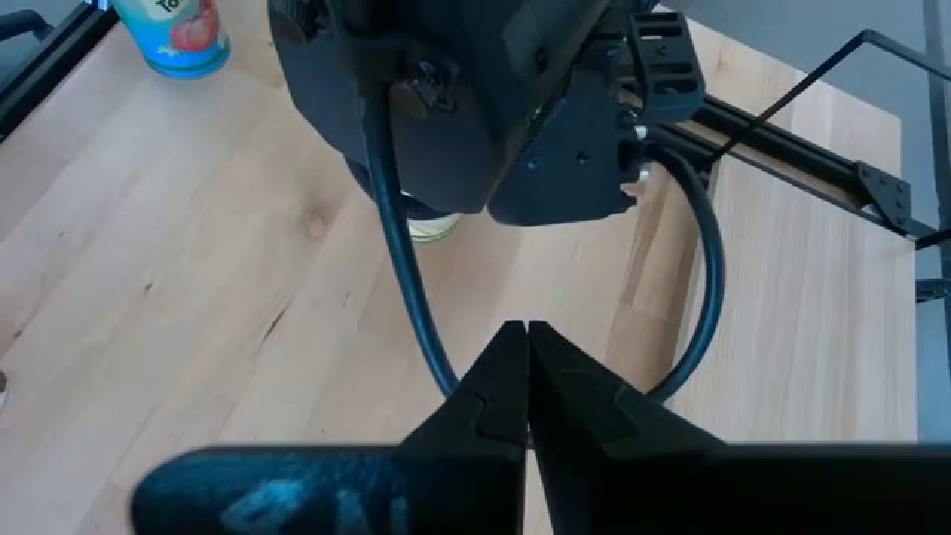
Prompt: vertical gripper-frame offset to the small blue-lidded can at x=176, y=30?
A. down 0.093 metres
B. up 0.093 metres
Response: B

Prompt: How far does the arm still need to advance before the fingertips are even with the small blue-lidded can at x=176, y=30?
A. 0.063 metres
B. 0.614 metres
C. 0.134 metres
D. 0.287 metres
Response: D

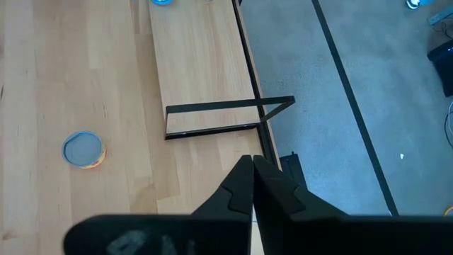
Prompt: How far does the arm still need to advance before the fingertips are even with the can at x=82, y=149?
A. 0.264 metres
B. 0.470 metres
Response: A

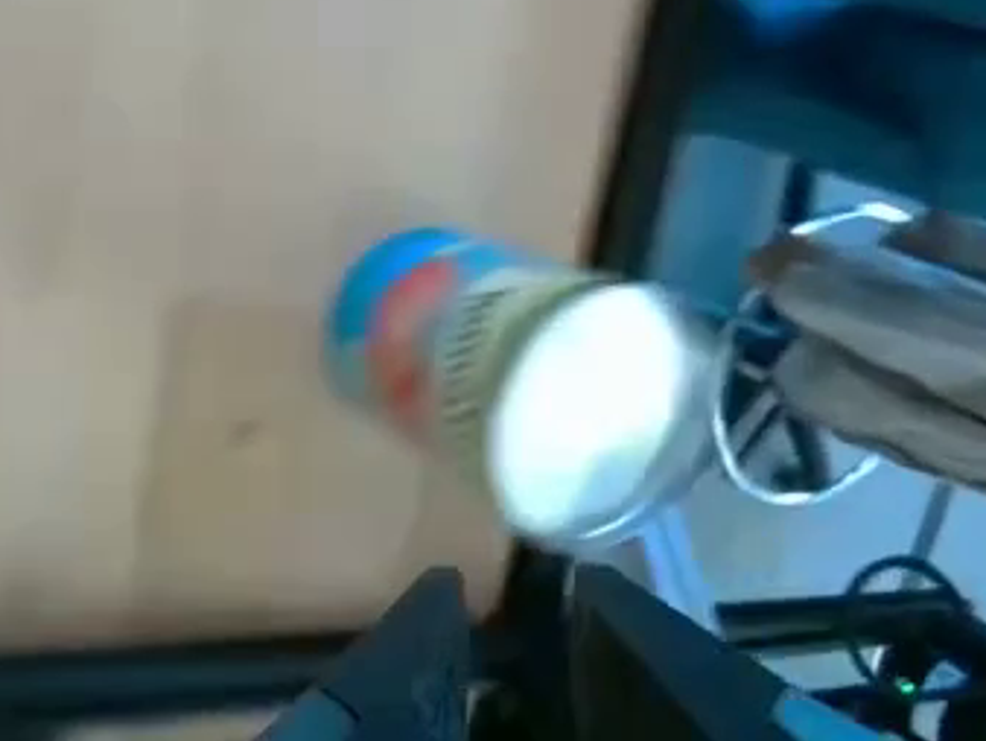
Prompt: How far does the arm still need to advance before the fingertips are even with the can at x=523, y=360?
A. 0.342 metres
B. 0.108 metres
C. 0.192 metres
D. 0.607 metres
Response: B

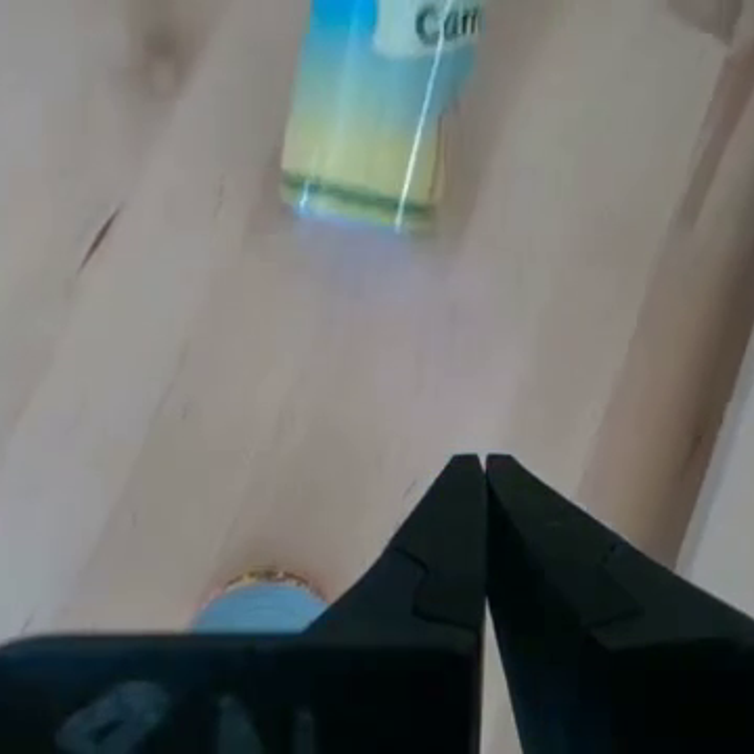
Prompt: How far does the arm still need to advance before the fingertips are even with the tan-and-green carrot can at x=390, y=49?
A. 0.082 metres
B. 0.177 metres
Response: B

